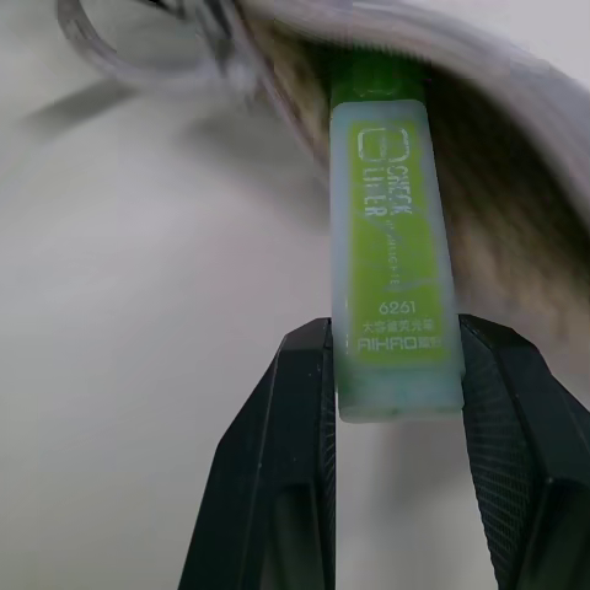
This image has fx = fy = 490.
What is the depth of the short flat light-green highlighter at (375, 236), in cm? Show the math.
Actual size ≈ 2.2 cm
Opposite edges: (331, 238), (446, 233)
Size in the image = √((446 - 331)² + (238 - 233)²) = 115 px
Depth = focal length · actual size / size in the image = 490 · 2.2 / 115 = 9.4 cm
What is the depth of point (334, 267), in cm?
9.3
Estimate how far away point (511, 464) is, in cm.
6.5
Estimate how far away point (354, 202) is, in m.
0.10
